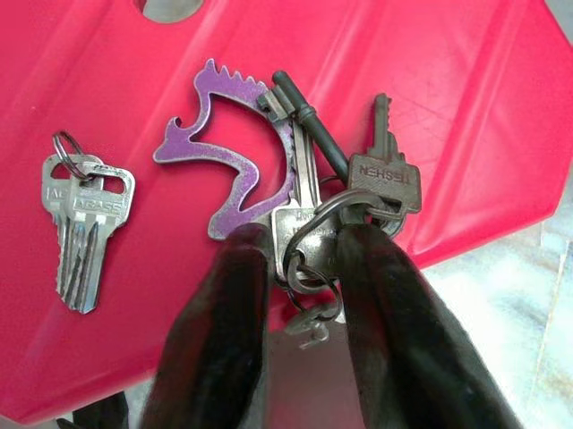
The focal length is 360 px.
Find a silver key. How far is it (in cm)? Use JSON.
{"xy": [96, 212], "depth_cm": 10.6}
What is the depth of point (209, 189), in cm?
11.7
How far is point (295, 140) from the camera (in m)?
0.12
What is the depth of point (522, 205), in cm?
13.2
